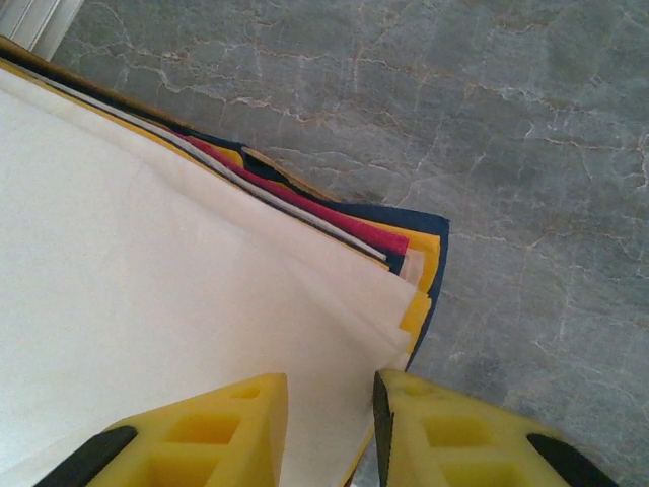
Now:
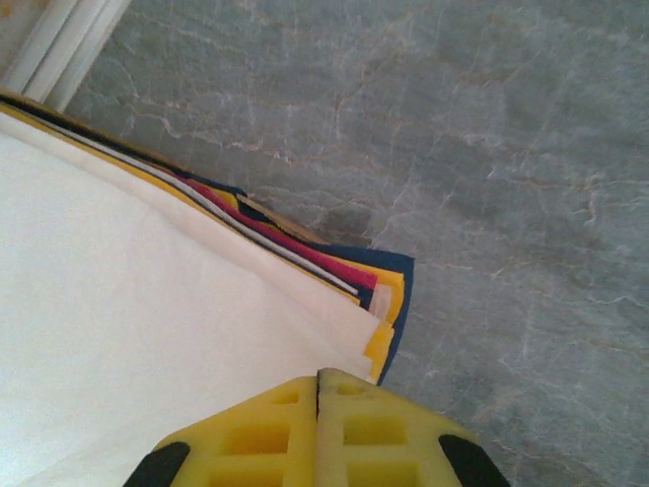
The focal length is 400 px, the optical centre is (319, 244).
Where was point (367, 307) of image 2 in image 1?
[398, 275]
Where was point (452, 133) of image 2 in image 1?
[486, 86]
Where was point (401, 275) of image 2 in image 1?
[436, 238]
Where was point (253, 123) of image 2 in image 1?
[260, 75]
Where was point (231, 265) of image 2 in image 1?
[235, 226]
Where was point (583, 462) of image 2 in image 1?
[624, 454]
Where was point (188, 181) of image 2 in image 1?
[187, 137]
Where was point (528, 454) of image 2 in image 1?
hidden
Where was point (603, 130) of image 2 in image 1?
out of view
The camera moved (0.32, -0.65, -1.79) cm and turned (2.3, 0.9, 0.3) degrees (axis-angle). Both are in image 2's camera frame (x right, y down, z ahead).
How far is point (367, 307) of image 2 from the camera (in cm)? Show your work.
In image 1: (398, 275)
Lens distortion: small
Without the rotation = (398, 275) rotated by (-2.3, -0.9, -0.3) degrees = (392, 291)
Shift in x = 392 - 367 = 25 px
Pixels from centre = 392 - 319 = 73 px
Depth = (focal length × move right - pixels from centre × move ahead) / shift = (400 × 0.32 - 73 × (-1.79)) / 25 = (128 - (-130.67)) / 25 = 258.67 / 25 = 10.3 cm
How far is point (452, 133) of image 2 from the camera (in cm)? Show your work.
In image 1: (486, 86)
Lens distortion: small
Without the rotation = (486, 86) rotated by (-2.3, -0.9, -0.3) degrees = (475, 104)
Shift in y = 104 - 133 = -29 px
Pixels from centre = 104 - 244 = -140 px
Depth = (focal length × move down - pixels from centre × move ahead) / shift = (400 × (-0.65) - (-140) × (-1.79)) / (-29) = (-260 - 250.6) / (-29) = -510.6 / (-29) = 17.6 cm
